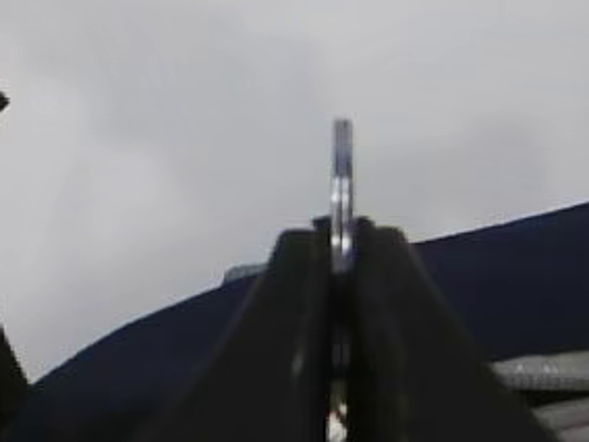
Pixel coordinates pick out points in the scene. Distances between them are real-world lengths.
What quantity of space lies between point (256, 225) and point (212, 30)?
159mm

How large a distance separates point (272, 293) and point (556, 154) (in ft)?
1.50

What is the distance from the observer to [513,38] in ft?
1.97

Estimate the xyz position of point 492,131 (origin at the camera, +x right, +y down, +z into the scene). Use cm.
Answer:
(10.7, -4.8, 54.6)

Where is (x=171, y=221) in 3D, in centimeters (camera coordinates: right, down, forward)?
(-6.0, 0.0, 50.1)

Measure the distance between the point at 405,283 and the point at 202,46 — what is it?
20.02 inches

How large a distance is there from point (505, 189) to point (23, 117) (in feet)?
0.84

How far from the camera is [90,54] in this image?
588mm

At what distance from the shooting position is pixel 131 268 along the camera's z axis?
0.48 metres

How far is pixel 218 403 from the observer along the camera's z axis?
0.272 feet

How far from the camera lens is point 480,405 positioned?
0.08 meters

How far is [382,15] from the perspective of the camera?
61.4cm

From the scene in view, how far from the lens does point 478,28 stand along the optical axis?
607 mm

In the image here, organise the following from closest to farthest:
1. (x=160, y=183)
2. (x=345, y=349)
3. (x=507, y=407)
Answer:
(x=507, y=407) → (x=345, y=349) → (x=160, y=183)

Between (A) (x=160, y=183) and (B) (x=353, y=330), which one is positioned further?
(A) (x=160, y=183)

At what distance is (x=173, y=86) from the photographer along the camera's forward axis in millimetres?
568

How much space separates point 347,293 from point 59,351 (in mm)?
370

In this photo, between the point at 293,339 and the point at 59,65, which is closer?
the point at 293,339

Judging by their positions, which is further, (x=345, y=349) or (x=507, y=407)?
(x=345, y=349)

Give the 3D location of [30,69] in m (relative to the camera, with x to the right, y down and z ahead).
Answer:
(-0.149, -0.086, 0.578)

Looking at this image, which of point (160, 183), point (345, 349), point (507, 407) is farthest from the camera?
point (160, 183)

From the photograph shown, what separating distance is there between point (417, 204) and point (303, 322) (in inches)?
16.56

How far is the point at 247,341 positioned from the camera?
9.2 centimetres
